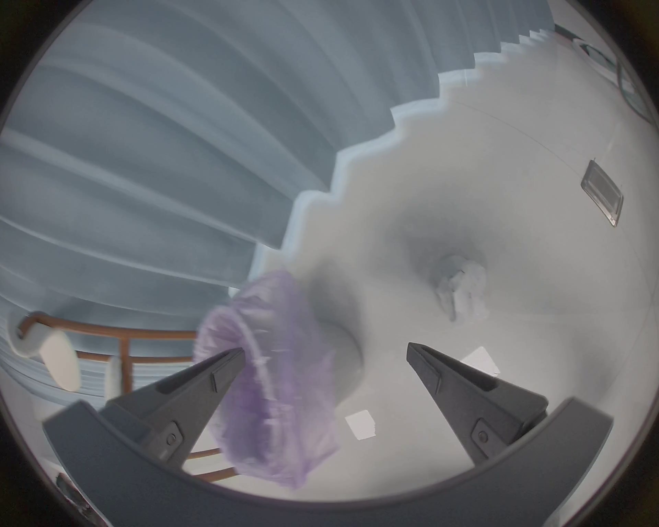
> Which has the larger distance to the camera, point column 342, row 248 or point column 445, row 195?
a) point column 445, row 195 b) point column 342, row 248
b) point column 342, row 248
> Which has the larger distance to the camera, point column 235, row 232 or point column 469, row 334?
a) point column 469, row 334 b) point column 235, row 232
b) point column 235, row 232
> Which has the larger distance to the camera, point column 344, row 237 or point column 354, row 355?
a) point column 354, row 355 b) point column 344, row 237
b) point column 344, row 237
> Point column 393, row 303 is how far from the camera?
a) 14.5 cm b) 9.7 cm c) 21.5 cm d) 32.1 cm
d) 32.1 cm
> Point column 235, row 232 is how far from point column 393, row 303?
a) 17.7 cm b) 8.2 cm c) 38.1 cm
c) 38.1 cm
